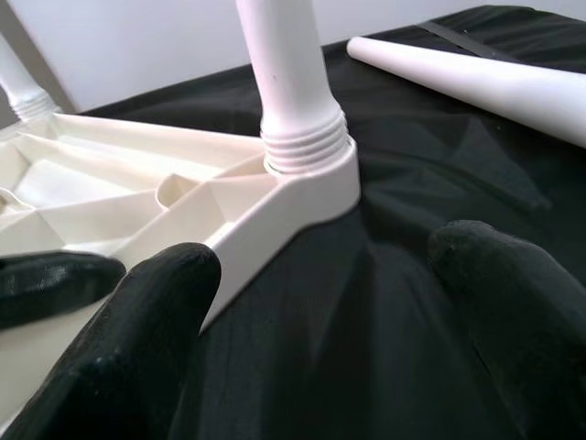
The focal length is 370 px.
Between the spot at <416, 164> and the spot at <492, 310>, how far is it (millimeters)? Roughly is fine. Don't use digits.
two hundred eight millimetres

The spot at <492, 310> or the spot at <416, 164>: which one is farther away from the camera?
the spot at <416, 164>

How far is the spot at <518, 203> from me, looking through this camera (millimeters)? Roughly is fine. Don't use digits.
two hundred fourteen millimetres

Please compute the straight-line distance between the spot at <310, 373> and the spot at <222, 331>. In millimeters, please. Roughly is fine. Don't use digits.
fifty-one millimetres

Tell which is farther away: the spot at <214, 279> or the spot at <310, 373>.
the spot at <310, 373>

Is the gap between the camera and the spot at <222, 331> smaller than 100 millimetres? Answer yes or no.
no

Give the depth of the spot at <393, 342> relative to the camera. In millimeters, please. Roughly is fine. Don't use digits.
one hundred fifty-six millimetres

